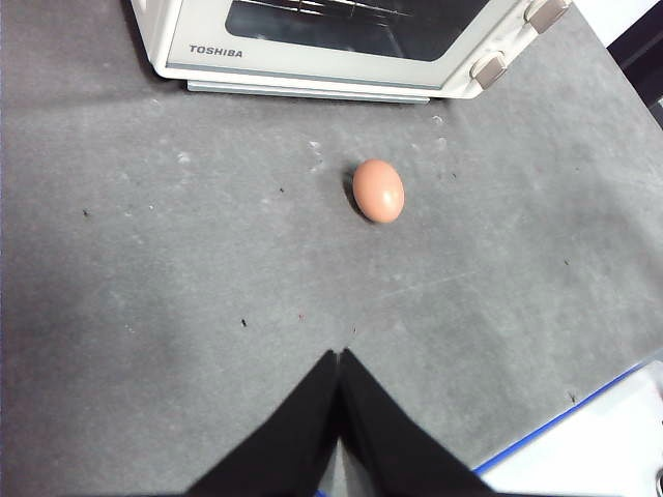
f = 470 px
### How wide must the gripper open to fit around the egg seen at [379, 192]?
Close to 4.5 cm.

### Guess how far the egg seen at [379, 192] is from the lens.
The depth is 40.1 cm.

